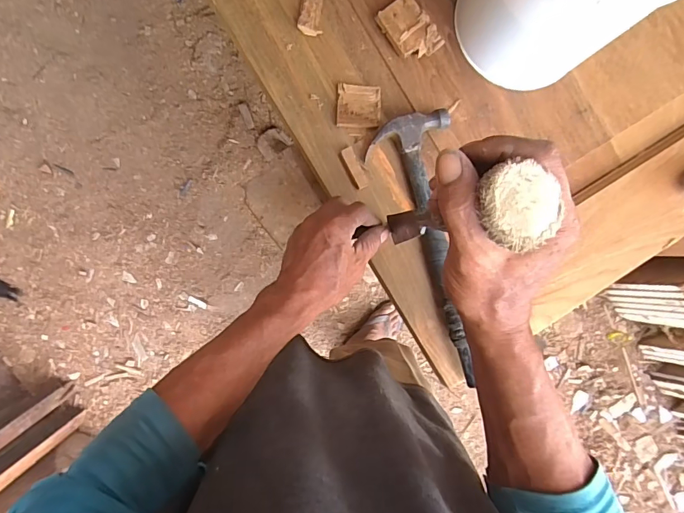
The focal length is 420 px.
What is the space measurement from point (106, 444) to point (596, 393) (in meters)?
1.62

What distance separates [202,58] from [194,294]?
28.32 inches

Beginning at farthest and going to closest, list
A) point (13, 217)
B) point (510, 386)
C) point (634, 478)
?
point (634, 478), point (13, 217), point (510, 386)

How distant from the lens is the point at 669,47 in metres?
0.59

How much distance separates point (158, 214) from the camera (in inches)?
48.37

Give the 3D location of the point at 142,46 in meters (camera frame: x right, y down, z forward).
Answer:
(-0.618, -0.648, 1.265)

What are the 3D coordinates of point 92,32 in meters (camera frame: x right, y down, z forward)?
(-0.772, -0.694, 1.263)

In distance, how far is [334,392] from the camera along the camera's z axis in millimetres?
429

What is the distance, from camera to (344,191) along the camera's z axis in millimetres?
521

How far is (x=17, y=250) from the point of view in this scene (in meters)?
1.17

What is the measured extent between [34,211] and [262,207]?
1.03 metres

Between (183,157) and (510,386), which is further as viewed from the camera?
(183,157)

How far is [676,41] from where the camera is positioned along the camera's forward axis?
0.59m

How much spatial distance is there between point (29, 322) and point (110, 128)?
61.4 centimetres

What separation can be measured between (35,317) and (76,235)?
10.23 inches

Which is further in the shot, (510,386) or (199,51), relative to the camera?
(199,51)

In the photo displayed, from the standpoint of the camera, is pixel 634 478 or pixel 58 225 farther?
pixel 634 478

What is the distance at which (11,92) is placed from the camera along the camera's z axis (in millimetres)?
1202

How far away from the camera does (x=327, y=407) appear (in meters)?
0.39

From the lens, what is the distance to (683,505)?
1.51 meters

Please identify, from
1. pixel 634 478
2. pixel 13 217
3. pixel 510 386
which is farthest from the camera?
pixel 634 478

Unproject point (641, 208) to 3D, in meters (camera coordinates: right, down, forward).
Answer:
(0.389, -0.063, 0.565)

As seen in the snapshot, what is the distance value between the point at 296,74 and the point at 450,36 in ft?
0.68
